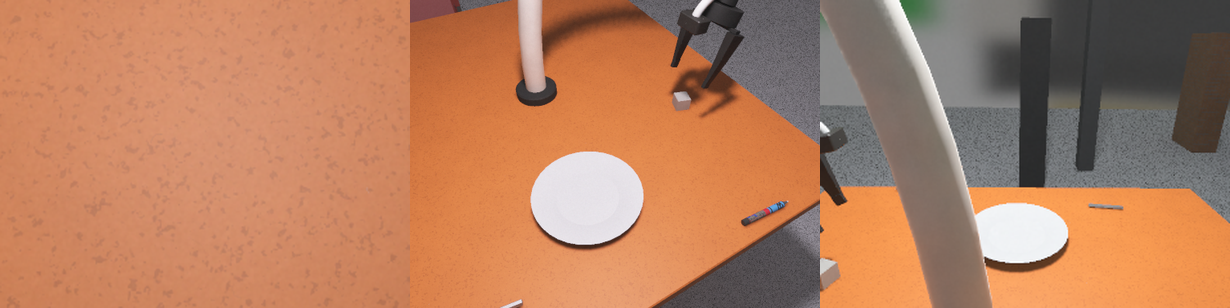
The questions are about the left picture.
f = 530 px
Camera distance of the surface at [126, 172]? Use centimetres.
21.3
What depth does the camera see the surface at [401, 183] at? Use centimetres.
19.6
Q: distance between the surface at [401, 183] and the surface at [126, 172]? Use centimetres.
10.7
